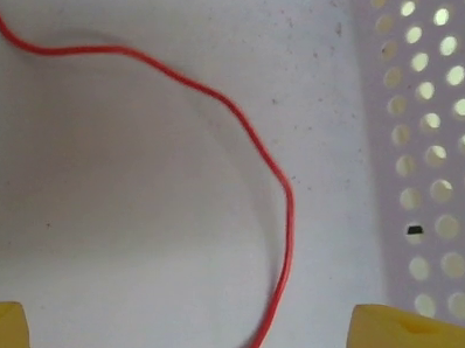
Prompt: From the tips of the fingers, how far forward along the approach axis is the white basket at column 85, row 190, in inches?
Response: 3.0 inches

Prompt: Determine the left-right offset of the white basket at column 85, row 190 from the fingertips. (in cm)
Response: 3.6 centimeters to the left

